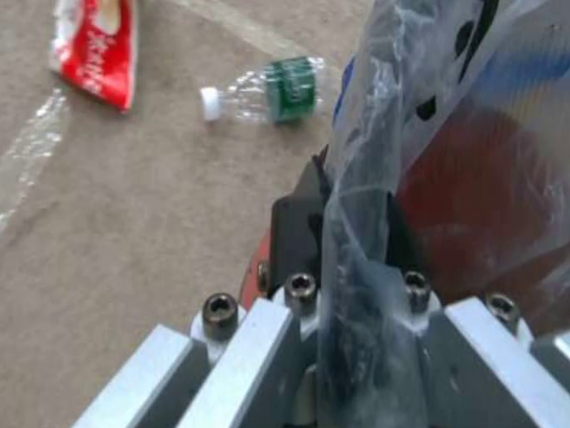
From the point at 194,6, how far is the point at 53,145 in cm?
26.6

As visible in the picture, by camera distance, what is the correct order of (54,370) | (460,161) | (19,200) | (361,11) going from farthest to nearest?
(361,11) → (19,200) → (54,370) → (460,161)

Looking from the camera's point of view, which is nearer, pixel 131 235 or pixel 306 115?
pixel 131 235

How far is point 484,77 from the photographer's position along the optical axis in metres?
0.162

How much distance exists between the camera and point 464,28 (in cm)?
12.4

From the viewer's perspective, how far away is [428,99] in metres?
0.126

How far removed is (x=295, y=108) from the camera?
21.13 inches

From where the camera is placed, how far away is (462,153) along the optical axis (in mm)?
183

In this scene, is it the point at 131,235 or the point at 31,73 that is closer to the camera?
the point at 131,235

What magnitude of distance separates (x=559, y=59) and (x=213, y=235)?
38.4 cm

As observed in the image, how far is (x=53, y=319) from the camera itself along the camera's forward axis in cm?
40.6

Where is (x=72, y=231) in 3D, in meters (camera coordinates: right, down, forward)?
(-0.230, 0.014, 0.442)

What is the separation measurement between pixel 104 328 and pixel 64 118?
209mm

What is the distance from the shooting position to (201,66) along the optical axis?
0.575 meters

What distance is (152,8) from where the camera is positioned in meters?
0.595

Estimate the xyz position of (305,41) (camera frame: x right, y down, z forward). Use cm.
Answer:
(3.5, -21.1, 64.8)

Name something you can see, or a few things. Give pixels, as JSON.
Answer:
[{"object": "clear bottle", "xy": [265, 91]}]

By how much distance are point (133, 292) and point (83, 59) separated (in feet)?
0.742
